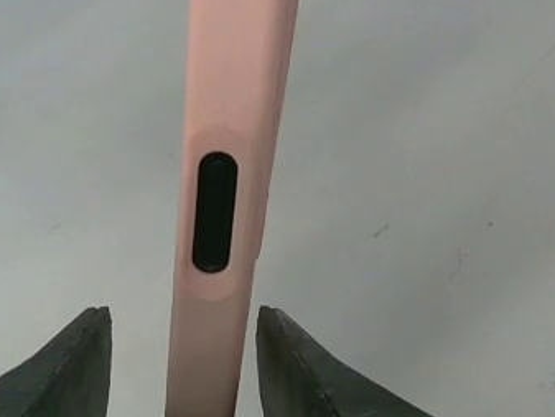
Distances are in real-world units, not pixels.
Euclidean distance point 476,88 to point 506,261	10.2 cm
viewer distance to point 32,205	36.8 cm
farther object (point 549,37 | point 371,292)	point 549,37
point 476,88-point 506,261 closer to camera	point 506,261
point 371,292 distance from point 549,37	17.8 cm
